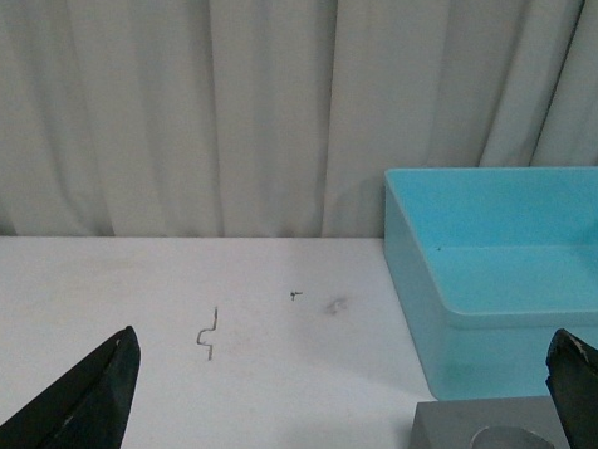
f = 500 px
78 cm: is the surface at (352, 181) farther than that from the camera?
nope

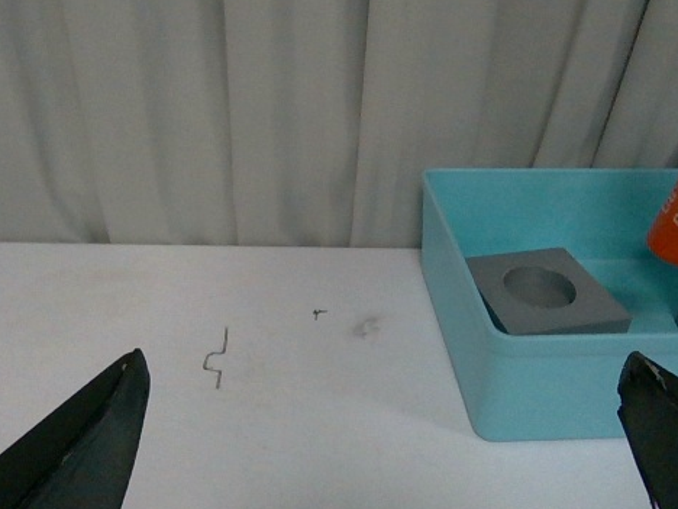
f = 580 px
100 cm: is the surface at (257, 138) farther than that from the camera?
nope

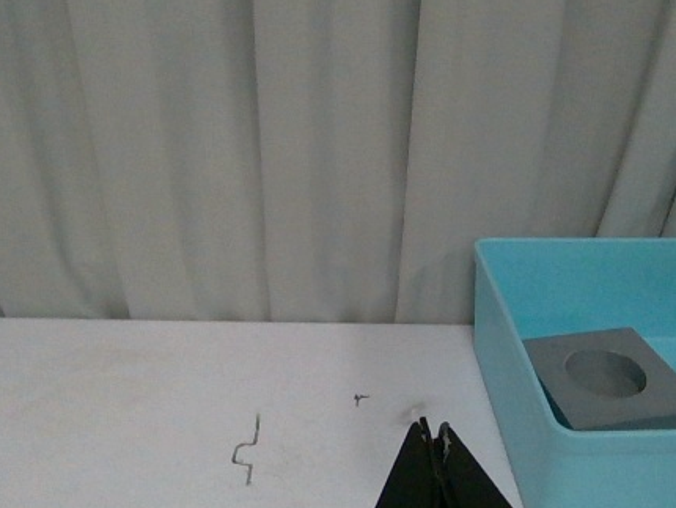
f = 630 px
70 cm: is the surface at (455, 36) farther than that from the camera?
nope

